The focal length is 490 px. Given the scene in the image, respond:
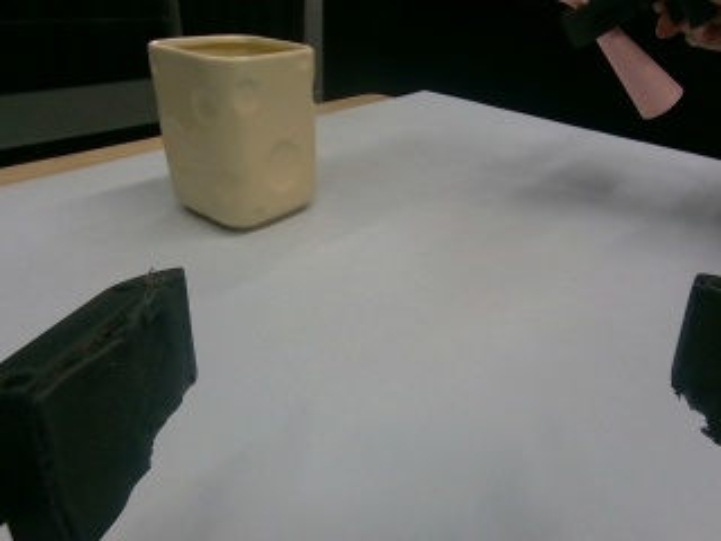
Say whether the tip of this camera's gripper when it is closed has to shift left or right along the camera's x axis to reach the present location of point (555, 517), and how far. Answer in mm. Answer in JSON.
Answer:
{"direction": "right", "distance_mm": 53}

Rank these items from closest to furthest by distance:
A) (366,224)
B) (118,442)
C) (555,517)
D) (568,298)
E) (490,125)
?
(118,442), (555,517), (568,298), (366,224), (490,125)

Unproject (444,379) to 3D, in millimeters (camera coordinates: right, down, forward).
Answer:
(39, 50, 223)

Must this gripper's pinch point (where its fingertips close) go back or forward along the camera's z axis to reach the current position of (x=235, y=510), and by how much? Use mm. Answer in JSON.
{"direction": "forward", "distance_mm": 55}

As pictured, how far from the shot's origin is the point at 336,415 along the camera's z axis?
0.204m

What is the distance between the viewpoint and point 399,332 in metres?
0.251

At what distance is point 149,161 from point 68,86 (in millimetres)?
1429

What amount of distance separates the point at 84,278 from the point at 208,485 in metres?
0.163

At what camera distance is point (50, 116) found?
1566mm

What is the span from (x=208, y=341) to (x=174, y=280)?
0.541 ft

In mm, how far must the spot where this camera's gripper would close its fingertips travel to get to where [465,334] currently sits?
145

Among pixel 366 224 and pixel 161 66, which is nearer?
pixel 161 66

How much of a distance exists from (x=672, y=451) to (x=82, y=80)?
1.851m

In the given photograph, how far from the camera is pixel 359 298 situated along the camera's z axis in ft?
0.904

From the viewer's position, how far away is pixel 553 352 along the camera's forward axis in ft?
0.791

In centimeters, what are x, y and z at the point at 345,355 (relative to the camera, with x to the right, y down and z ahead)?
(-0.7, 4.1, 23.6)

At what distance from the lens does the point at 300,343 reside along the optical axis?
9.49 inches

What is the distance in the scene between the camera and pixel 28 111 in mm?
1522

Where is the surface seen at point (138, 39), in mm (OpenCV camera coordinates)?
(-726, -759, 1640)

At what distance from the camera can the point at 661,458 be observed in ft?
0.619

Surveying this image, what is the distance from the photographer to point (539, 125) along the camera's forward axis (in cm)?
59.8

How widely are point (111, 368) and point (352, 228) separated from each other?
0.282 m

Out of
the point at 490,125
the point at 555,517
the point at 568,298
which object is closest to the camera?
the point at 555,517

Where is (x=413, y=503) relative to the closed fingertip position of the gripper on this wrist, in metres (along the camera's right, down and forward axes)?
(0.003, 0.075, 0.058)

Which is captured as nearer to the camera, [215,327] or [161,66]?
[215,327]

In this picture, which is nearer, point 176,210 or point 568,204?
point 176,210

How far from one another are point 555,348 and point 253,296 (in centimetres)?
16.3
